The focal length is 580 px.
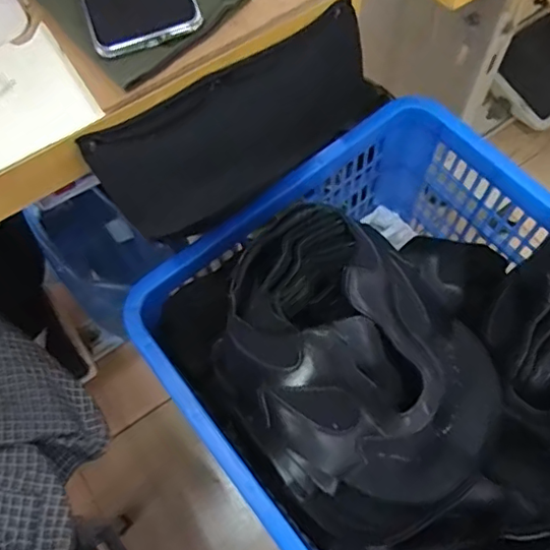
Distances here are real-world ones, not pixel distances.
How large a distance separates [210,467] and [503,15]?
892mm

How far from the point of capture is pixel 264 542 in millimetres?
1039

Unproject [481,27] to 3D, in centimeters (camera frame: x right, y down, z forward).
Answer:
(30.3, -36.3, 82.6)

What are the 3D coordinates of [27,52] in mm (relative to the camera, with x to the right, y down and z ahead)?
(-193, -174, 440)

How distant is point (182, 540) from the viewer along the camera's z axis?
1042 mm

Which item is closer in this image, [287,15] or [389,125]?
[287,15]

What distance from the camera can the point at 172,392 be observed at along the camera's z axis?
52.4 cm

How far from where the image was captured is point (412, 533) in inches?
19.61

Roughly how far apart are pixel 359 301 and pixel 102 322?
0.351 meters

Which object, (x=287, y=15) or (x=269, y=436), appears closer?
(x=287, y=15)

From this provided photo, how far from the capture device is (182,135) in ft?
1.450

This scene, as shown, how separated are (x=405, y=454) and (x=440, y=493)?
4.6cm

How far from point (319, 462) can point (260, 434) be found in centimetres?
5.7

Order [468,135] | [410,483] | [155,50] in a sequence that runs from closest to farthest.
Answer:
[155,50] < [410,483] < [468,135]

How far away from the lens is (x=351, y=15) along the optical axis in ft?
1.508

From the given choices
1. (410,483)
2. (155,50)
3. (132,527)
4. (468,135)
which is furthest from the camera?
(132,527)

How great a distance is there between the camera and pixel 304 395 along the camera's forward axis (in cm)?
45.5

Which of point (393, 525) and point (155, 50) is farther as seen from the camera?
point (393, 525)

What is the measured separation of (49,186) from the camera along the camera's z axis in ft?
1.414

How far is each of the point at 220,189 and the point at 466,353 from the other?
26.4cm

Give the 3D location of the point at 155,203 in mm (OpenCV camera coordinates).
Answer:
(-95, -56, 451)

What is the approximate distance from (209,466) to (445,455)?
68.5 cm

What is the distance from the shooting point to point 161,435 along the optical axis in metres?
1.095
